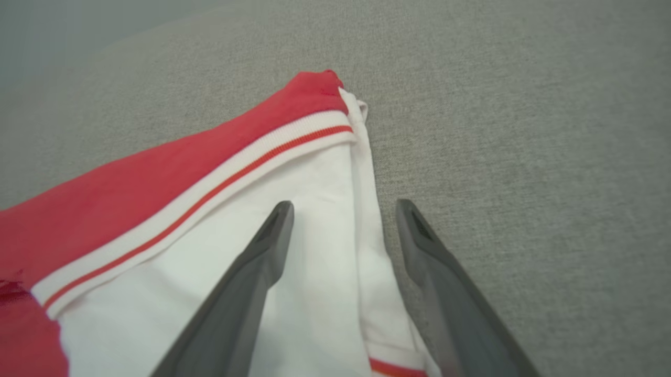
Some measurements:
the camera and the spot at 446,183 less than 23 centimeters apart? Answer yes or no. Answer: Yes
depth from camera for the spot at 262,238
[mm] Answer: About 87 millimeters.
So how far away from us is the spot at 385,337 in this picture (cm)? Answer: 9.3 centimeters.
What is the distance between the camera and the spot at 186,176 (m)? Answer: Around 0.145 meters.
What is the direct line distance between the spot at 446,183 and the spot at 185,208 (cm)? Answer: Approximately 13.2 centimeters.
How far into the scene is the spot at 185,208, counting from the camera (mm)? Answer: About 136 millimeters.
